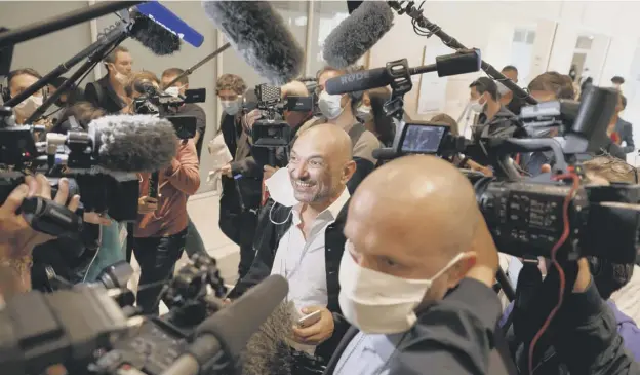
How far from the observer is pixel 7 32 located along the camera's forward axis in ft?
2.17

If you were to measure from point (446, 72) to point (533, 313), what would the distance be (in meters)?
0.64

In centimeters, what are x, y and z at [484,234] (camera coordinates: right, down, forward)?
(29, 8, 79)

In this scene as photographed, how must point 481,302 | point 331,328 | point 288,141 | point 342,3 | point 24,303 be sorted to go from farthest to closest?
point 342,3
point 288,141
point 331,328
point 481,302
point 24,303

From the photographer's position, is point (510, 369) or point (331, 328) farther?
point (331, 328)

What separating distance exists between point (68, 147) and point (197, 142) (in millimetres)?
1873

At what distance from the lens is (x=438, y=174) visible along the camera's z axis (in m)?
0.73

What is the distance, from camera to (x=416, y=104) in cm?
574

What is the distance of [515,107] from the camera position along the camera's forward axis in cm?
351

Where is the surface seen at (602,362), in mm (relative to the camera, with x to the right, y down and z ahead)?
(551, 340, 877)

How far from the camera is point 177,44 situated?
1178 millimetres

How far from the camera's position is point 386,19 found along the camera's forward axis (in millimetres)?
1294

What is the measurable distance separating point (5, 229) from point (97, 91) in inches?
88.2

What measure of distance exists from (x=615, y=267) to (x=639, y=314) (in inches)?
57.2

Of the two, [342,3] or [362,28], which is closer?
[362,28]

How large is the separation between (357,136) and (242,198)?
0.71 metres

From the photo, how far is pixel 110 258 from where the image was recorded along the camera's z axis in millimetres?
1683

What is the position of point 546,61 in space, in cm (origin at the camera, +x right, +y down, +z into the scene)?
(368, -205, 733)

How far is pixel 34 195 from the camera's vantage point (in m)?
0.76

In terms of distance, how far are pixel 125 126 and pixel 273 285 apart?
1.50ft

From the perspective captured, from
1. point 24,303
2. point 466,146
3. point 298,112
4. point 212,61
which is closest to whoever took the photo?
point 24,303

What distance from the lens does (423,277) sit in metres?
0.72

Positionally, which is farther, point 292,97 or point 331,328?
point 292,97
